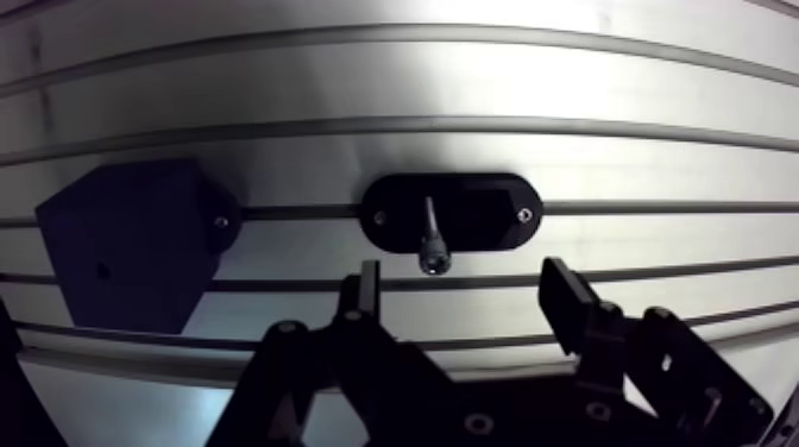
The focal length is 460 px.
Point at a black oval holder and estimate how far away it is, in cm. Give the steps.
Pixel: (476, 214)
Edges: (358, 214), (542, 211)
Size in pixels = √((542 − 358)² + (214 − 211)²) = 184 px
Actual size ≈ 10.5 cm
Distance = focal length × actual size / size in pixels = 460 × 10.5 / 184 = 26.2 cm
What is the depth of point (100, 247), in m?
0.196
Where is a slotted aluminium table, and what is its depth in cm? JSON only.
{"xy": [476, 106], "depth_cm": 23.6}
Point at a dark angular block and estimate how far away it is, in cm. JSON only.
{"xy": [125, 244], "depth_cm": 19.5}
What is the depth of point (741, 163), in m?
0.244
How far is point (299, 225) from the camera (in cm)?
26.7
